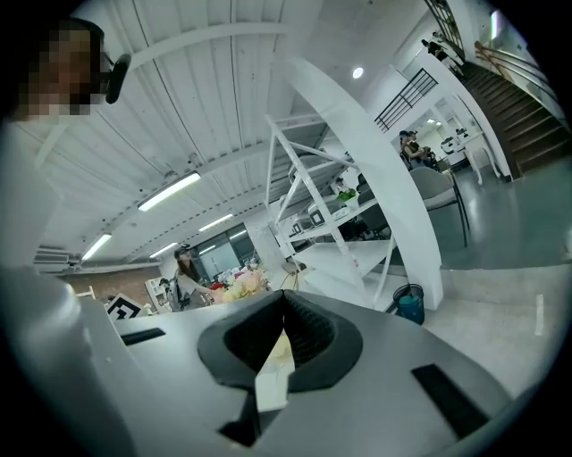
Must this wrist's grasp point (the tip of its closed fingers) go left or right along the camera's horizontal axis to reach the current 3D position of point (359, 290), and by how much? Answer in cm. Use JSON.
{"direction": "right", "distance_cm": 50.3}

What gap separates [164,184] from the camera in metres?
1.874

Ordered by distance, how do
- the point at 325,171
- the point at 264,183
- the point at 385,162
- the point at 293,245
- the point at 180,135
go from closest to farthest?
the point at 385,162, the point at 325,171, the point at 180,135, the point at 264,183, the point at 293,245

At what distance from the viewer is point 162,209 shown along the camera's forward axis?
2.443 m

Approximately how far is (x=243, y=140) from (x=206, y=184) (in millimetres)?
1302

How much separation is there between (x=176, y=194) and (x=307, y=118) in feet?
9.296

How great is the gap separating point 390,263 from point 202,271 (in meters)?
5.236

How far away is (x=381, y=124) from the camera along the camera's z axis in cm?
453.9

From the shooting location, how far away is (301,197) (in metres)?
1.653

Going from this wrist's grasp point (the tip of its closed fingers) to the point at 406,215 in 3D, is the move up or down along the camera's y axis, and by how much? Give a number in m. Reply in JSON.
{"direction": "up", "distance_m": 0.119}

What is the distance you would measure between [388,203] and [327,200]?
0.553 meters

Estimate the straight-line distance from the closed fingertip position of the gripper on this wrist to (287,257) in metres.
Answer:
5.150

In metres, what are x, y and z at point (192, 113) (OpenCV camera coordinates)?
(-1.126, -1.340, 1.148)

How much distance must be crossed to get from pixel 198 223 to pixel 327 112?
426.6 cm

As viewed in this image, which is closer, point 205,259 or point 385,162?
point 385,162

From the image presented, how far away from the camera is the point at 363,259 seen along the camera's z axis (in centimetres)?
105.5

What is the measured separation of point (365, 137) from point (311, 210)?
819 millimetres

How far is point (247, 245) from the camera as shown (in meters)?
4.755

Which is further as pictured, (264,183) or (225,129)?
(264,183)

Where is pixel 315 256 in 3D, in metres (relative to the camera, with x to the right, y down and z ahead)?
(0.422, 0.451, 1.888)

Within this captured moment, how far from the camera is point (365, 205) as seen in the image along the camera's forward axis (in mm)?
928

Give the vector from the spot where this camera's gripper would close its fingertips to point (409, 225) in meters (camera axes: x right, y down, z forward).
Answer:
(0.854, -0.052, 0.635)

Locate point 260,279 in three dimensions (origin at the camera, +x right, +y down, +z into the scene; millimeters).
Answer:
(-81, 170, 400)

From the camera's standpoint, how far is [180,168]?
1823mm

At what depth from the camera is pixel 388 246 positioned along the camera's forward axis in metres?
0.917

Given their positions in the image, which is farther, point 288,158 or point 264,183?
point 264,183

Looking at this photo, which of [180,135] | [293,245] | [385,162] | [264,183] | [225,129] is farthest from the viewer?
[293,245]
